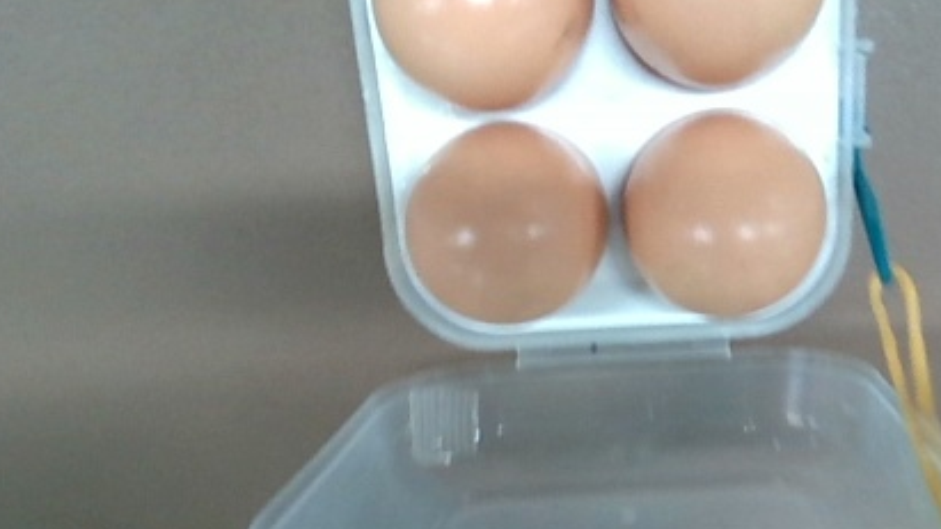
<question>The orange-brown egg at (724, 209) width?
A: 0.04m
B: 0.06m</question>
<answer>A</answer>
